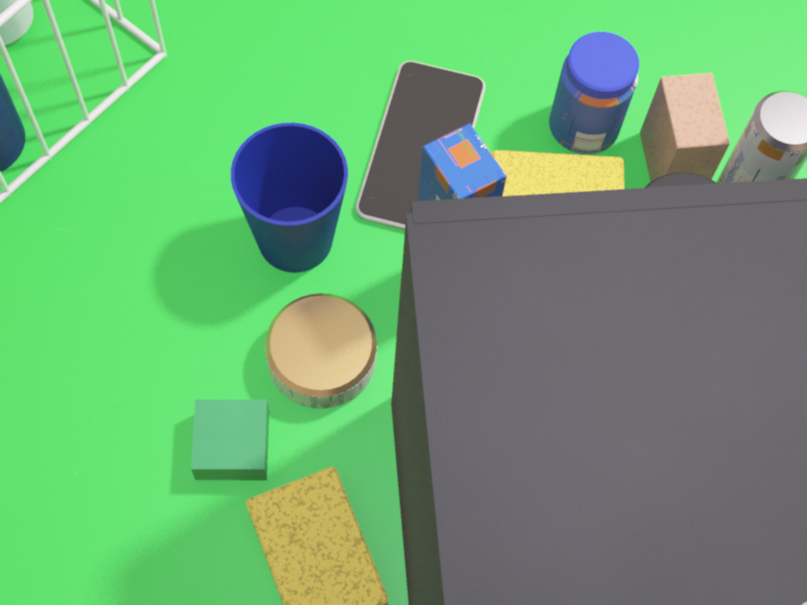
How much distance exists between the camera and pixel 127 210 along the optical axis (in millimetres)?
1063

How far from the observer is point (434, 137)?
1.09m

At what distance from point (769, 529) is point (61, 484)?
542mm

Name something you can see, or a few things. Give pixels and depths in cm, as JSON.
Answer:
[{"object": "can", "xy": [321, 350], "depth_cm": 98.2}, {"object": "phone", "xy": [410, 127], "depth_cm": 109.5}]

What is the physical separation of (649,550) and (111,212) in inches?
23.06

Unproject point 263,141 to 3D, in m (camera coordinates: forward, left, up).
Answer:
(0.981, 0.105, 0.122)

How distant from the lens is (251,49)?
1.13 meters

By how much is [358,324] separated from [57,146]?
0.30 metres

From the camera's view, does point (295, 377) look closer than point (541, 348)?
No

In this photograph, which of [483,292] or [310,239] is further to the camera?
[310,239]

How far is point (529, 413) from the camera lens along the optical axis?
2.200 feet

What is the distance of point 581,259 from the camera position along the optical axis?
707 mm

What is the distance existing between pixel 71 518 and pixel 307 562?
0.18 m

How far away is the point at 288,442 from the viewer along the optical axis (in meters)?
0.99

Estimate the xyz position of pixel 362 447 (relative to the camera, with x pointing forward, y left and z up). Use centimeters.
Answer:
(98.9, 3.1, -11.1)

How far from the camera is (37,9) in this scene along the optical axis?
1.14 m

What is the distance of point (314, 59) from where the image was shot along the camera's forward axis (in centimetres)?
112.9
